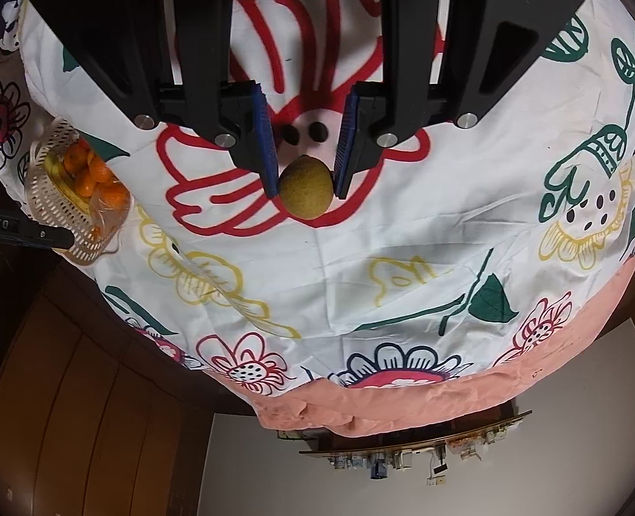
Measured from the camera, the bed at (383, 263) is 20.7 cm away.
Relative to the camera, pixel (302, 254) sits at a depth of 20.7 cm.
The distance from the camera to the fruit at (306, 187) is 11.2 cm.
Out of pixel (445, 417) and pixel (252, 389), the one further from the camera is pixel (445, 417).
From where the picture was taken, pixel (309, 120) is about 13.4 cm away.
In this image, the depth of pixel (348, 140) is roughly 8.4 cm.
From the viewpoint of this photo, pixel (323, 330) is 26.9 cm away.
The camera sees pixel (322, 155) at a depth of 15.2 cm.
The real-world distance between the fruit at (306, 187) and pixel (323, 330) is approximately 18.9 cm.
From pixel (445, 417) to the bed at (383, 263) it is 88.2 cm.
